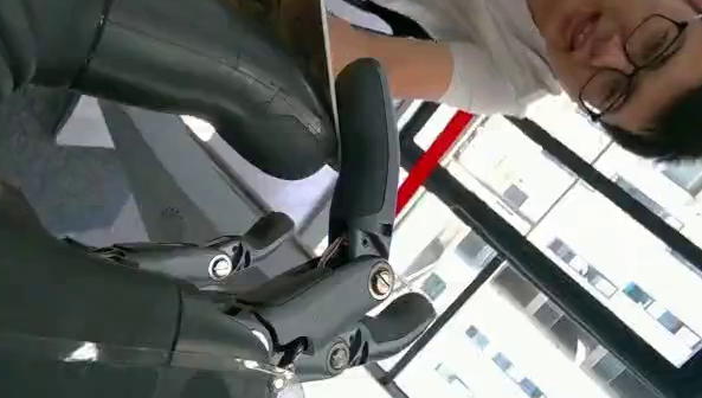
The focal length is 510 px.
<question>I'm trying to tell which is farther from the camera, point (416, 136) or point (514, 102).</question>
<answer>Point (416, 136).</answer>
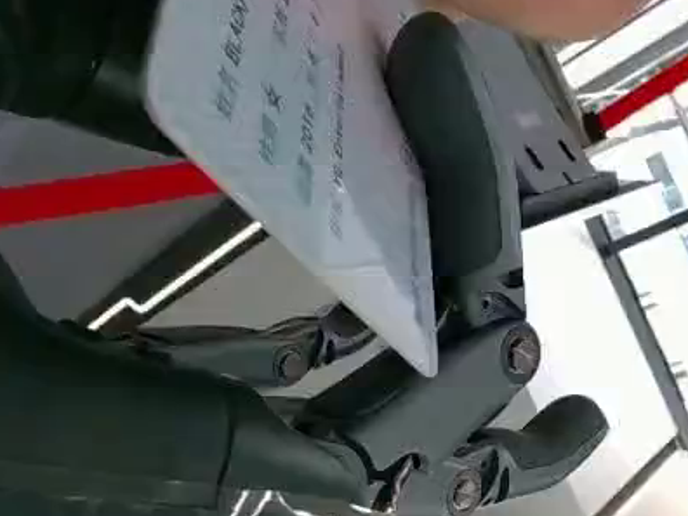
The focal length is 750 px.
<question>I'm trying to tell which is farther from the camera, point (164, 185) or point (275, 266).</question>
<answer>Point (275, 266).</answer>
